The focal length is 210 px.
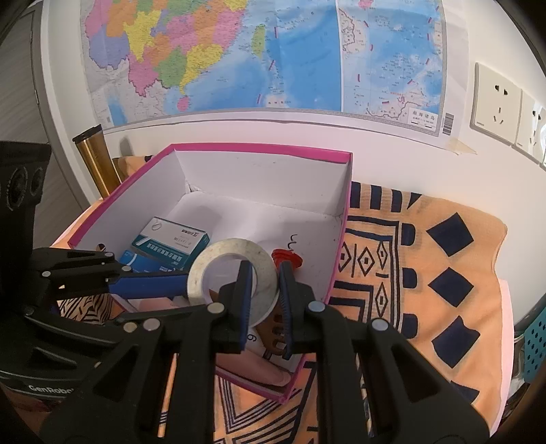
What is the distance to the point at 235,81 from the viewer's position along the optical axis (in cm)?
26.2

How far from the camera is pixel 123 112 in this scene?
42.1cm

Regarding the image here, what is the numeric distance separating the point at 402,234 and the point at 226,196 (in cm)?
28.6

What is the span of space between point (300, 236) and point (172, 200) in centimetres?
23.5

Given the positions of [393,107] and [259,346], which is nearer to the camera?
[259,346]

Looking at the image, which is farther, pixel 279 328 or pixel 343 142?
pixel 343 142

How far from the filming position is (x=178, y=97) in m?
0.322

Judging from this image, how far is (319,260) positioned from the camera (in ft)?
0.805

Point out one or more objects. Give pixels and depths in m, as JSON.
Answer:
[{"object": "map", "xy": [259, 55], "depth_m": 0.221}, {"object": "gold cylinder", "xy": [96, 161], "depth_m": 0.379}, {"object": "brown comb", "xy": [273, 328], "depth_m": 0.173}, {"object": "pink-rimmed box", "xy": [259, 149], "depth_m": 0.267}, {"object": "orange patterned cloth", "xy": [427, 273], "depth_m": 0.206}, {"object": "white tape roll", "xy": [263, 270], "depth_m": 0.119}]

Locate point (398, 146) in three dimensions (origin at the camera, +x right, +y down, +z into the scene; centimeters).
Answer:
(17.0, -8.6, 21.9)

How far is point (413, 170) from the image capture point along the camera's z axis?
22.5cm

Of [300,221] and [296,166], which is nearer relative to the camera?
[296,166]

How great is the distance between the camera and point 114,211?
248mm

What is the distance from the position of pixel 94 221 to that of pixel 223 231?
19.3 centimetres

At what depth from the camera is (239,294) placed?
0.285 ft

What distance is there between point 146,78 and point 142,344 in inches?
18.58

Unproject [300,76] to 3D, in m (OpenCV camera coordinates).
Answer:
(0.045, -0.174, 0.221)

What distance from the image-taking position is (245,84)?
10.20 inches
